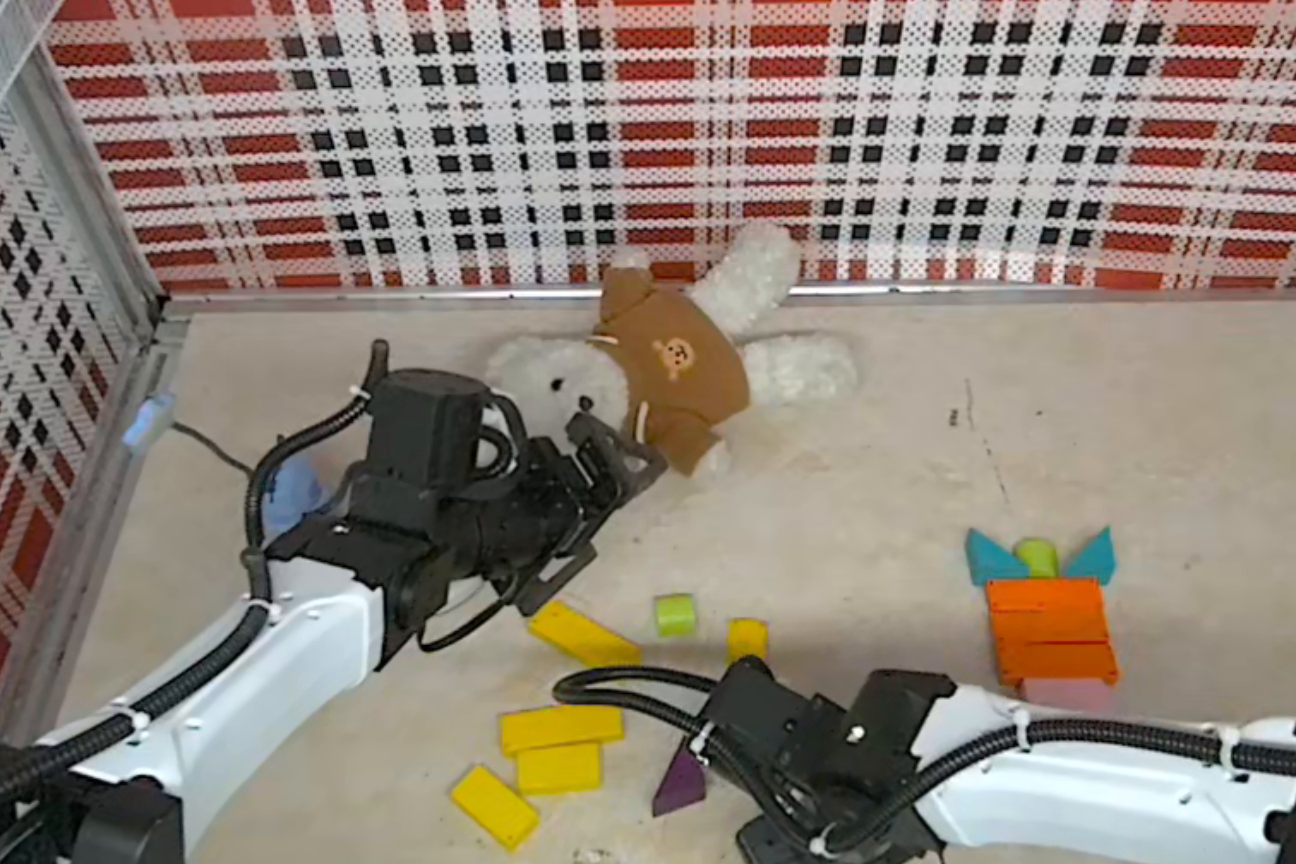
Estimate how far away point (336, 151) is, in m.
1.150
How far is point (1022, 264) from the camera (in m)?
1.277
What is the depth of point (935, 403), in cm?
115.5
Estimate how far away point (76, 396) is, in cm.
116.6
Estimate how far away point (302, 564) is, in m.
0.629
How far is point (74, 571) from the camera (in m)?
1.070
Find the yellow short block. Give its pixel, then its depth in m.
(544, 770), 0.915 m
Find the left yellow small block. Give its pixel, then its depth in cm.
(498, 808), 90.6 cm
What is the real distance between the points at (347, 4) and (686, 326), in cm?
38.8
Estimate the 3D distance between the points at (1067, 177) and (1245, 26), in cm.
20.6
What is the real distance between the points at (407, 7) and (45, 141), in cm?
33.9
